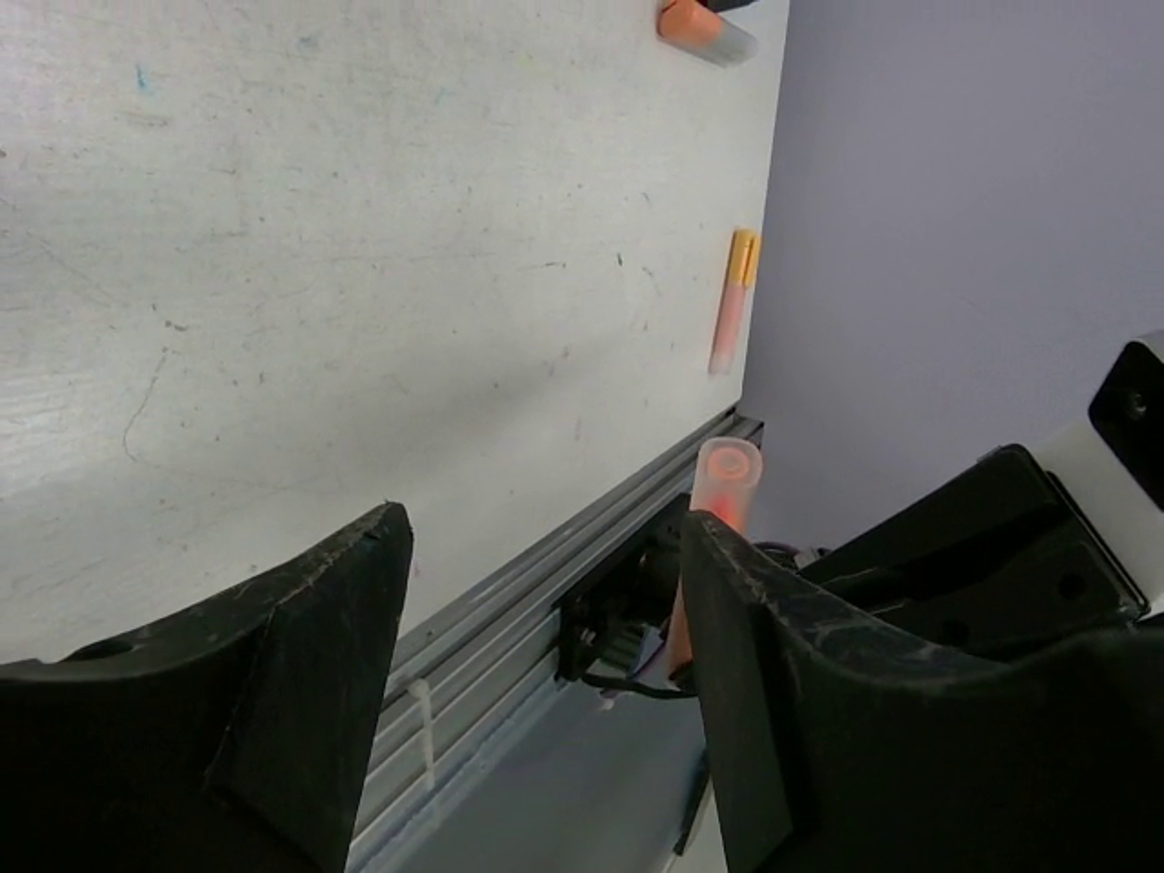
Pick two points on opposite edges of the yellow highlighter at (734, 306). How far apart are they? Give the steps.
True size: about 11.6 cm
Edge pixels: (722, 373), (749, 232)
Size in pixels = sqrt((749 - 722)^2 + (373 - 232)^2) = 144 px
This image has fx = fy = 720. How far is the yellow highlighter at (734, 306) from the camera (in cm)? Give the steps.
Distance = focal length * true size / size in pixels = 720 * 11.6 / 144 = 58.0 cm
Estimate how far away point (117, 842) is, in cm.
6.0
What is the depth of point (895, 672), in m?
0.064
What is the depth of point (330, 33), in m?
0.223
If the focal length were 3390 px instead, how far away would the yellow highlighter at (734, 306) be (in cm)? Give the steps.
Distance = focal length * true size / size in pixels = 3390 * 11.6 / 144 = 273.1 cm
